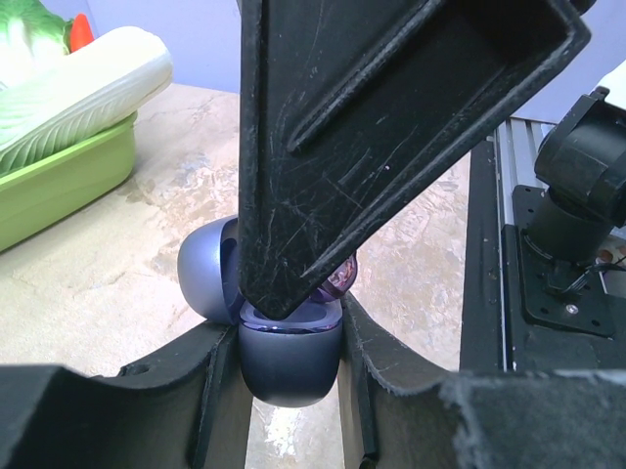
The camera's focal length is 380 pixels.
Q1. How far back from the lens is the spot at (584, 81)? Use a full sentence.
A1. The photo places the spot at (584, 81) at a depth of 530mm.

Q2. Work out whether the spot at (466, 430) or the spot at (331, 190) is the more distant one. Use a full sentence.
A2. Of the spot at (466, 430) and the spot at (331, 190), the more remote from the camera is the spot at (331, 190).

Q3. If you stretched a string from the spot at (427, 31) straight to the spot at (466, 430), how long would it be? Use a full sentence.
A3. A string stretched from the spot at (427, 31) to the spot at (466, 430) would measure 68mm.

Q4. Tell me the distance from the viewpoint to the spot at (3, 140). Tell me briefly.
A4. The spot at (3, 140) sits 330mm from the camera.

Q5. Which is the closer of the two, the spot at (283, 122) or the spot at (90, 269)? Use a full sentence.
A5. Between the spot at (283, 122) and the spot at (90, 269), the one closer to the camera is the spot at (283, 122).

